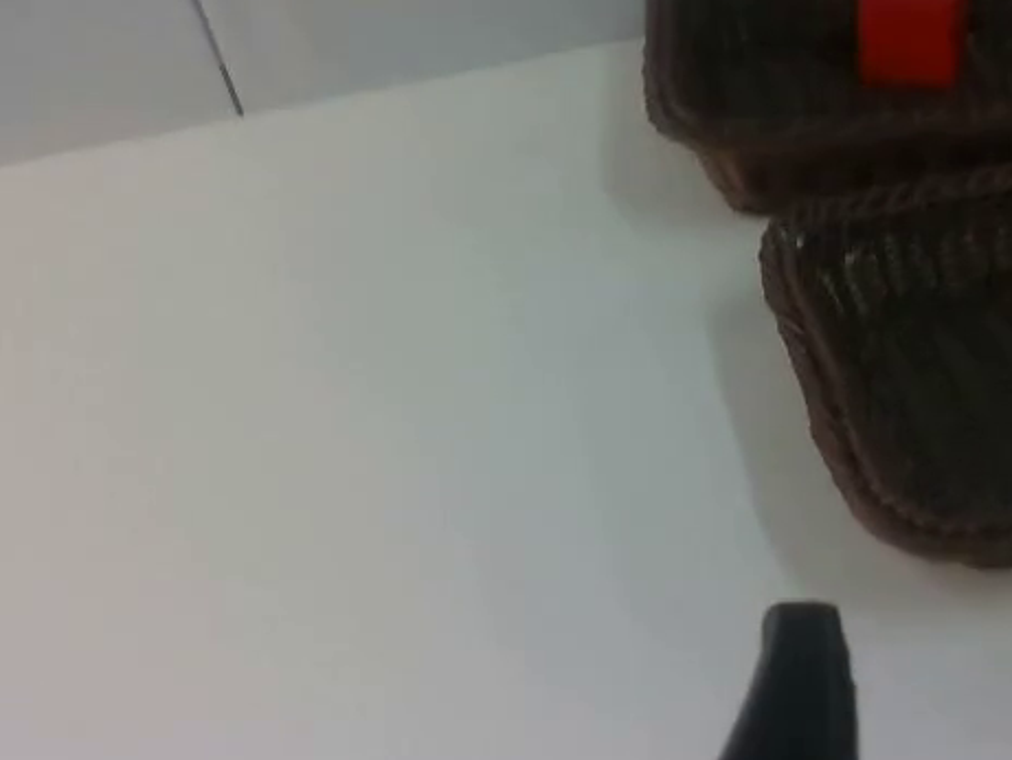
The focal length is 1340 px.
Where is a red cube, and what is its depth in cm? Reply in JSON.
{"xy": [912, 7], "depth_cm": 67.8}
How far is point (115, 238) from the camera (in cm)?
69.4
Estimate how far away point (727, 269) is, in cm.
64.1
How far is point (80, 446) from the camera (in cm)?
58.8
